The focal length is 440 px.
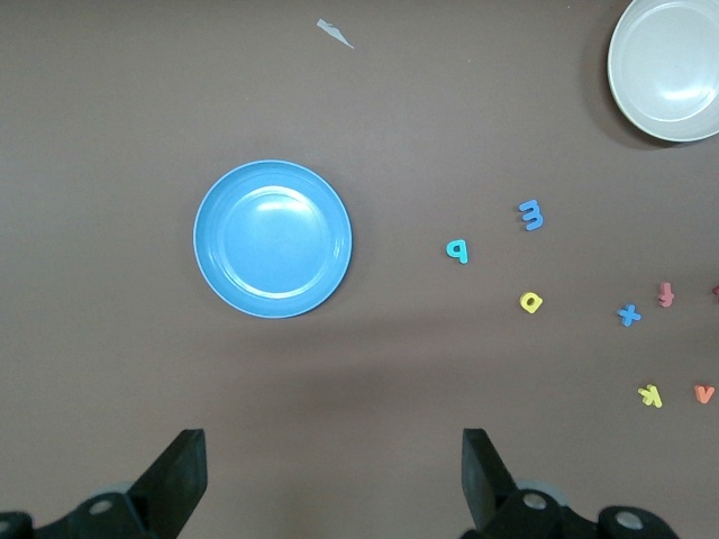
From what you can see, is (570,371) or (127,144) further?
(570,371)

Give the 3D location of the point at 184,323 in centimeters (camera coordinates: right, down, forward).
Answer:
(-23.6, 6.6, 57.5)

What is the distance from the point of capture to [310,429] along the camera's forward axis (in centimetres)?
59.4

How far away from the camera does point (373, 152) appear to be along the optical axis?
0.557 m

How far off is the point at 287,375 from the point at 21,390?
35.7cm

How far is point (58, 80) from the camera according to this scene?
54.0 centimetres

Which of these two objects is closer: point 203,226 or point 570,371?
point 203,226

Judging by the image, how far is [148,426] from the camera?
0.589m

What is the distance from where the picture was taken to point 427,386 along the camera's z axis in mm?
591

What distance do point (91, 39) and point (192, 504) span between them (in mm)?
611

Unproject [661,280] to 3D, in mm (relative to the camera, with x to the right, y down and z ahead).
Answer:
(402, 8, 582)

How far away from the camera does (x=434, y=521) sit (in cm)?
61.1

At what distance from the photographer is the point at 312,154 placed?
55.6cm

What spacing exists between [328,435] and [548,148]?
0.480 m

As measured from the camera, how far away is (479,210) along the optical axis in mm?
568

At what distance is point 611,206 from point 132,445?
2.368ft

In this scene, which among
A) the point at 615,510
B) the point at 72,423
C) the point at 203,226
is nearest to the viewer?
the point at 615,510

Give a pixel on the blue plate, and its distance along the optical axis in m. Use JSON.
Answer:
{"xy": [274, 238], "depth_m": 0.558}
